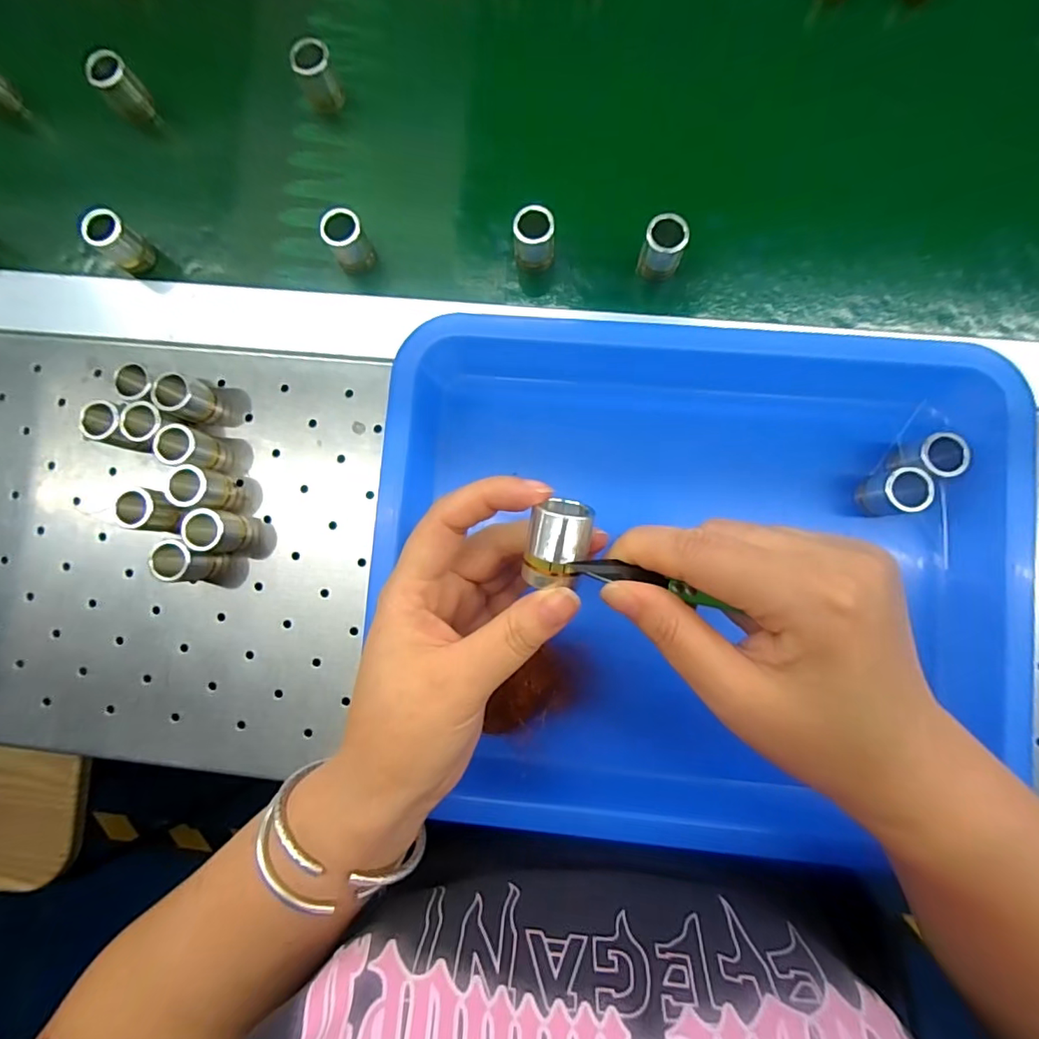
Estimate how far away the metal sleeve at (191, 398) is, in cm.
30.3
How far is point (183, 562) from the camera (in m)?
0.284
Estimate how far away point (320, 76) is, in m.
0.318
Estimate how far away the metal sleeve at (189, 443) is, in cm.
30.0
